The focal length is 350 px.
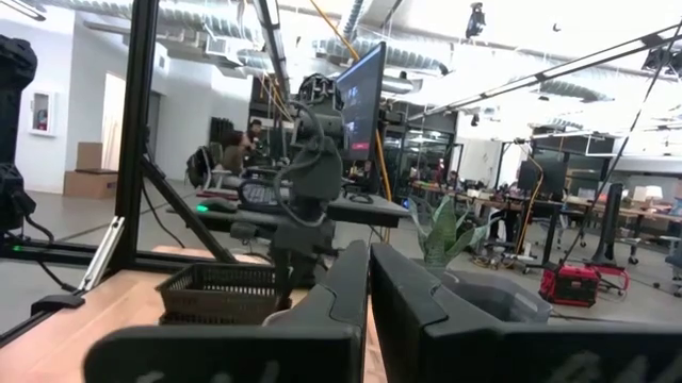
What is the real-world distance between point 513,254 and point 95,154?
5.580 metres

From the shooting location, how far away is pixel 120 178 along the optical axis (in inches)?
27.36

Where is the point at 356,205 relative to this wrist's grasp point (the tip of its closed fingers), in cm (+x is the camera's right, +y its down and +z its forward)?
(5.1, 2.5, 107.5)

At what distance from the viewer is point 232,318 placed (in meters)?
0.523

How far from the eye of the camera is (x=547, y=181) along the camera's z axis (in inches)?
158.71

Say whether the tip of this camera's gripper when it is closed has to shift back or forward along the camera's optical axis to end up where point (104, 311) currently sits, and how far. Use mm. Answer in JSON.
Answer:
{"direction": "forward", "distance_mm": 422}

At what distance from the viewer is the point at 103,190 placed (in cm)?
455.6

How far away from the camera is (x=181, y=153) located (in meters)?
4.708

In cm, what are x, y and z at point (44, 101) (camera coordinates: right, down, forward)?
(-371.3, -115.9, 430.8)

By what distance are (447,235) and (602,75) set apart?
498.9 cm

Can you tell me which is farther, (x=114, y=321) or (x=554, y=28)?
(x=554, y=28)

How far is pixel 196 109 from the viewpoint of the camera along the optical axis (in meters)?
4.723

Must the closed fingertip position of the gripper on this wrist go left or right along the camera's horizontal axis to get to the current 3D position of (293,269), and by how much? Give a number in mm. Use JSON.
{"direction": "left", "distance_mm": 74}

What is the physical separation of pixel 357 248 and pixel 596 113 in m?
5.745

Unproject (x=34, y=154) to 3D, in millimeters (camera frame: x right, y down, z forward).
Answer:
(-3863, -491, 4340)

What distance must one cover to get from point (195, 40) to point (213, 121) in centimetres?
112.6

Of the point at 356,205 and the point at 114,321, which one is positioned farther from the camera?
the point at 356,205

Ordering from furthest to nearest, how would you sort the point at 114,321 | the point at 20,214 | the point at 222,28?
1. the point at 222,28
2. the point at 20,214
3. the point at 114,321

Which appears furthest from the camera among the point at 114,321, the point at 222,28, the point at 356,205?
the point at 222,28

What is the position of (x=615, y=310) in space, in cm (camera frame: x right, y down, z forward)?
(249.3, 105.3, 307.2)

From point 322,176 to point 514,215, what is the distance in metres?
4.329

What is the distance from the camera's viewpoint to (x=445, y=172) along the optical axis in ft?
15.954

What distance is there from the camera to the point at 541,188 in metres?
4.060

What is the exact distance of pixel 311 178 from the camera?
1.412 feet

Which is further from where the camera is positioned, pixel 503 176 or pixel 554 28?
pixel 503 176

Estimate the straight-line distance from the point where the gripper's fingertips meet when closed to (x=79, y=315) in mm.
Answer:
587

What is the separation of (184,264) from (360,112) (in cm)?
77.3
